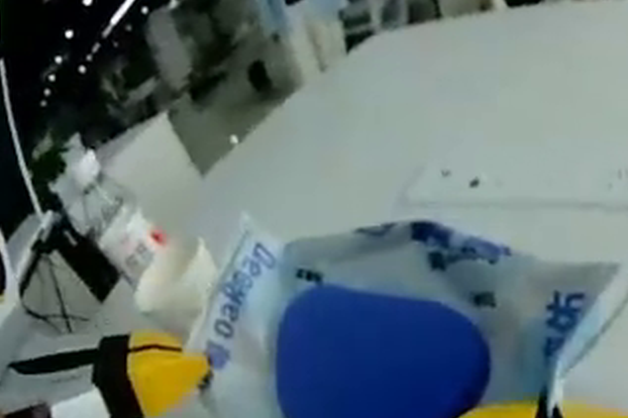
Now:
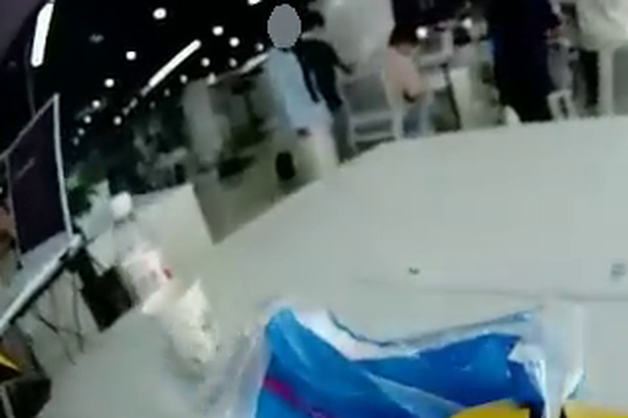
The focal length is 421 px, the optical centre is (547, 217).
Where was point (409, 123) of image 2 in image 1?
[388, 14]
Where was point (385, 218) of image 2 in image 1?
[407, 119]
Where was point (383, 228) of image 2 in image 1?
[409, 131]
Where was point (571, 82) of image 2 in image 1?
out of view
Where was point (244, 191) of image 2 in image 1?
[220, 108]
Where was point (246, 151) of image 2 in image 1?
[216, 68]
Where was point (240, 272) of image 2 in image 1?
[239, 208]
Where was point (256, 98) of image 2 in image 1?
[221, 13]
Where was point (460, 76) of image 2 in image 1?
out of view
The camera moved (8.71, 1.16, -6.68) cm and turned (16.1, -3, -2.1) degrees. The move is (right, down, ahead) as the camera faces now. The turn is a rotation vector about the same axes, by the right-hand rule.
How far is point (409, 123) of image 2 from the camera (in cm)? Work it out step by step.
Same point in image 1: (388, 14)
Lens distortion: too large to triangulate
Depth ≈ 278.2 cm
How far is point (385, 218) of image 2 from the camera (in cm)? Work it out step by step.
Same point in image 1: (407, 119)
Lens distortion: too large to triangulate
Depth ≈ 54.4 cm
